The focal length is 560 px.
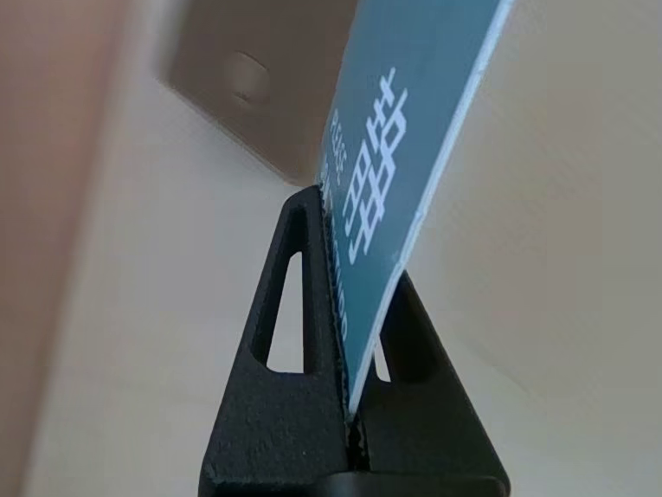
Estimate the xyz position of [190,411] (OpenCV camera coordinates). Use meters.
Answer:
(-0.075, 0.086, 0.289)

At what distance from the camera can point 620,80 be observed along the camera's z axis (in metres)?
0.146

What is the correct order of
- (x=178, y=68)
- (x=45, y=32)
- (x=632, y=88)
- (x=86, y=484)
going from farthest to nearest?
(x=86, y=484) > (x=45, y=32) > (x=178, y=68) > (x=632, y=88)

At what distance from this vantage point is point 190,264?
25.4cm

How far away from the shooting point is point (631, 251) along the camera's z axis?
157 millimetres

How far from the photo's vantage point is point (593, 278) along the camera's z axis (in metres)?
0.165

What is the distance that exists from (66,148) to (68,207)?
0.041 m

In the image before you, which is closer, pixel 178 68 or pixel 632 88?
pixel 632 88

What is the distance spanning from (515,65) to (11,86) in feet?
1.097

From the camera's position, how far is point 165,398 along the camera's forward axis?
299 mm

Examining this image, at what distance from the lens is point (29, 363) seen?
0.461 metres

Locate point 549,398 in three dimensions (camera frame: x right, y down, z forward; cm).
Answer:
(6.8, 4.7, 18.4)

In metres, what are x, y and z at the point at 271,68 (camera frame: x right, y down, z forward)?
(-0.020, -0.059, 0.179)

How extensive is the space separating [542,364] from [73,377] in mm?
294

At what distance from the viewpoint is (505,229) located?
17.3 cm

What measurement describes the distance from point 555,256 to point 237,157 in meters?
0.120

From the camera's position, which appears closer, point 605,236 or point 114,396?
point 605,236

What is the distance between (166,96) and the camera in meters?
0.230

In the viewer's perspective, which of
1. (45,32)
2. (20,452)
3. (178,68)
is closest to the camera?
(178,68)

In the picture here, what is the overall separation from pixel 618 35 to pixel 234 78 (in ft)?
0.373

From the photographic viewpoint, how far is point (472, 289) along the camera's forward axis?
18.5 cm

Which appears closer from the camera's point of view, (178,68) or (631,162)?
(631,162)
